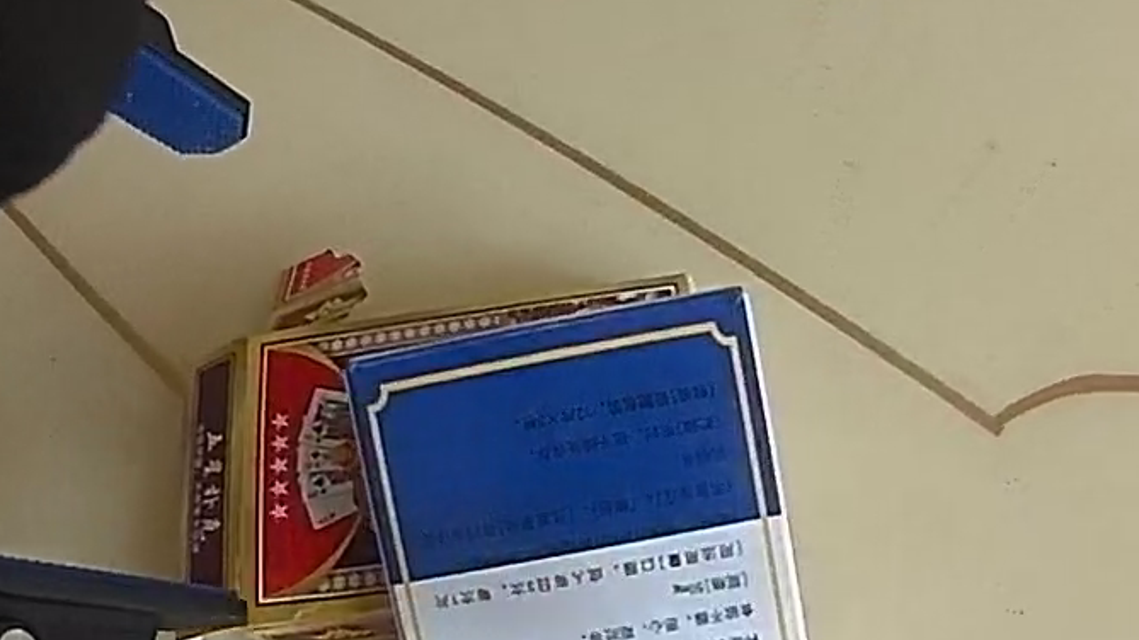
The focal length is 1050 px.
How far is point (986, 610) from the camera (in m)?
0.19
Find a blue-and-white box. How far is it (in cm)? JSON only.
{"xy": [567, 484], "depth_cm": 15.3}
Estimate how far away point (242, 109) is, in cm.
17.5
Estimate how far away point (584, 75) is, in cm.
25.0
